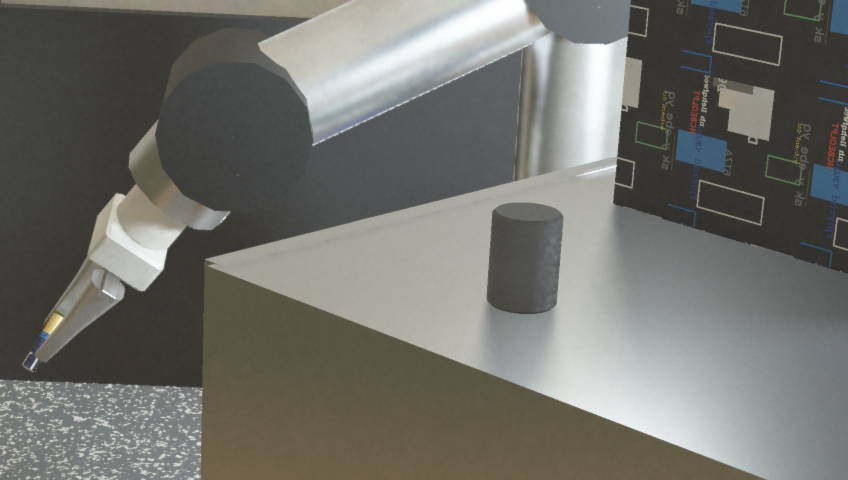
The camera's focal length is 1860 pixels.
(1) Compute the depth of the cylinder at pixel (524, 257) in camera coordinates. Answer in centimetres.
Solution: Approx. 66.4 centimeters.
(2) How far away from the viewer does the spot at (59, 308) sit (centimetres)?
Solution: Approx. 134.7 centimeters.
(3) The spot at (559, 101) or the spot at (614, 182): which one is farther away from the camera?
Solution: The spot at (559, 101).
(4) How far is the spot at (269, 176) from me, looking through this camera (centimetres)?
Solution: Approx. 120.6 centimeters.
(5) Check the photo: how much farther is the spot at (28, 366) than the spot at (702, 144) (centimetres)?
Solution: Approx. 55.4 centimeters.
(6) Is the spot at (716, 54) less than 170 centimeters from the camera?
Solution: Yep.
